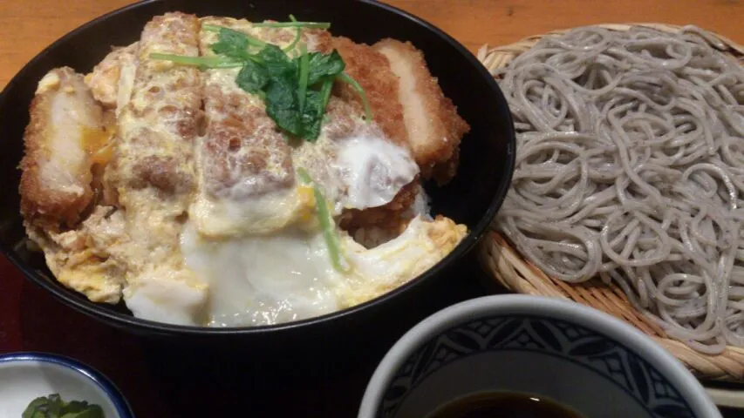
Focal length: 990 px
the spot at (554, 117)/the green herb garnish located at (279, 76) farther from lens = spot at (554, 117)
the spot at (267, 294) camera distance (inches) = 12.2
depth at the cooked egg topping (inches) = 12.1
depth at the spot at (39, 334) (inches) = 13.4
